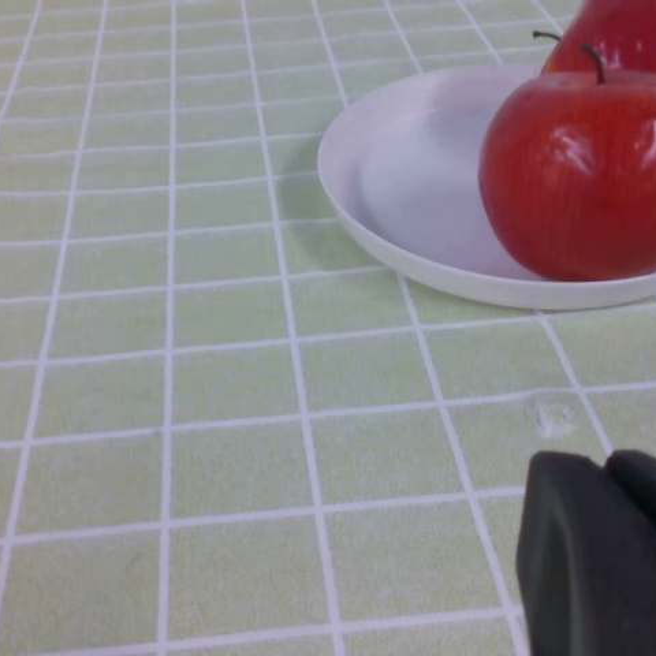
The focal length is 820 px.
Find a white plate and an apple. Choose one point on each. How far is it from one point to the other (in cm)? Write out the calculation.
White plate: pixel (398, 156), depth ≈ 40.9 cm
Apple: pixel (599, 157), depth ≈ 28.3 cm
Difference in the image plane ≈ 5.7 cm
Depth difference = 40.9 - 28.3 = 12.6 cm
Total distance = √(difference in the image plane² + depth difference²) = √(5.7² + 12.6²) = 13.8 cm
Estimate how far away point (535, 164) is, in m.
0.29
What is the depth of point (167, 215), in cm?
38.8
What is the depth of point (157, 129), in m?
0.45
